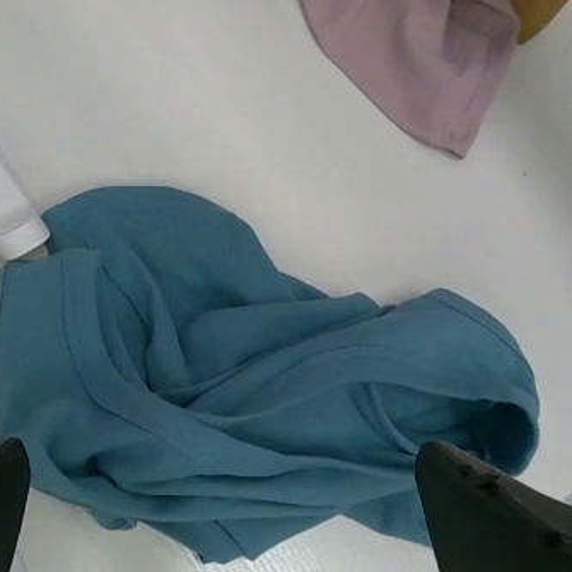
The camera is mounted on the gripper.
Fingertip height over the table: 9.0in
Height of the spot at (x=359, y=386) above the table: 2.1in
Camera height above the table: 14.9in
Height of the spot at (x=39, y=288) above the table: 1.1in
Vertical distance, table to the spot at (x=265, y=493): 1.7in
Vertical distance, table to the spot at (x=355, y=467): 2.0in
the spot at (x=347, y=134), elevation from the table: 0.0in
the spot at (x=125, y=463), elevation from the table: 2.0in
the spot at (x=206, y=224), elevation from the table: 0.8in
